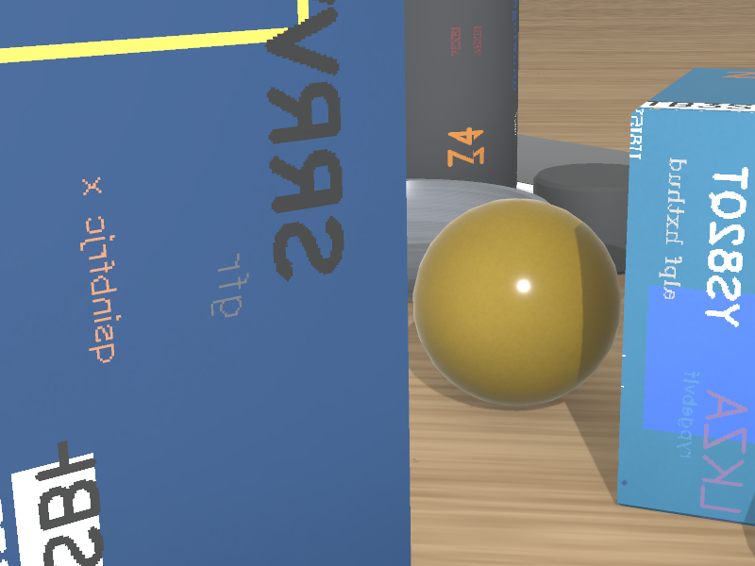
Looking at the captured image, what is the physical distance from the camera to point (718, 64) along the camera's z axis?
0.851 metres

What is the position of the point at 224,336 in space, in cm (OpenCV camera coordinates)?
(-1.9, 0.7, 16.0)

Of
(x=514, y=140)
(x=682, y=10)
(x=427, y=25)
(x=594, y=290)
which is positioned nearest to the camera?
(x=594, y=290)

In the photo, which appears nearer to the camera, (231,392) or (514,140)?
(231,392)

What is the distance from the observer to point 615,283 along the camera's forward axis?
253 mm

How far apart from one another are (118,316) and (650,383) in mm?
97

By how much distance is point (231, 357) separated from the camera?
0.162 m

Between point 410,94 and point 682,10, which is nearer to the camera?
point 410,94

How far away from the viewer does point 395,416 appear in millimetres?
179

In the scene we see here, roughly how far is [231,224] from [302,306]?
0.016 m

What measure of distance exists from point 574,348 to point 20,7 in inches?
5.49

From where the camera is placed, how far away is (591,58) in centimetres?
89.9

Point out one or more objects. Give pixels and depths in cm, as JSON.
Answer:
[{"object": "ball", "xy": [517, 302], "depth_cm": 24.1}]

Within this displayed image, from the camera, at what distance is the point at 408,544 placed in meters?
0.186

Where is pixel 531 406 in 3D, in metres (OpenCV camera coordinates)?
(0.032, 0.026, 0.264)

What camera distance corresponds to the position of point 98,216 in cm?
14.7

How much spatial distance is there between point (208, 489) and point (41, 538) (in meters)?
0.022

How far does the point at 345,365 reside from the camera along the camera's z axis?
0.565 ft
